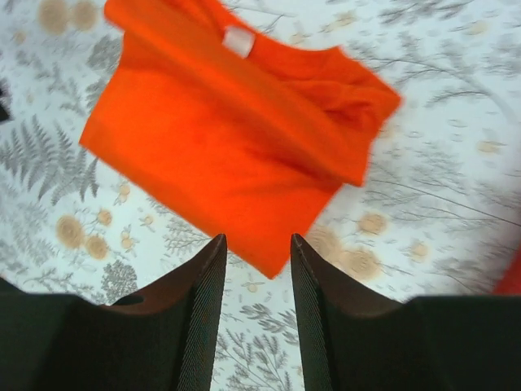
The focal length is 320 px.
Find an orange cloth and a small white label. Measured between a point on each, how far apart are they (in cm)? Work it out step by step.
Orange cloth: pixel (245, 144), depth ≈ 27.0 cm
Small white label: pixel (239, 40), depth ≈ 28.4 cm
Gap in the image plane ≈ 9.6 cm
Depth gap = 28.4 − 27.0 = 1.4 cm
Total distance = √(gap in the image plane² + depth gap²) = √(9.6² + 1.4²) = 9.7 cm
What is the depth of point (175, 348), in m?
0.060
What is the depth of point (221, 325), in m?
0.341
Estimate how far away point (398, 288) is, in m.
0.284
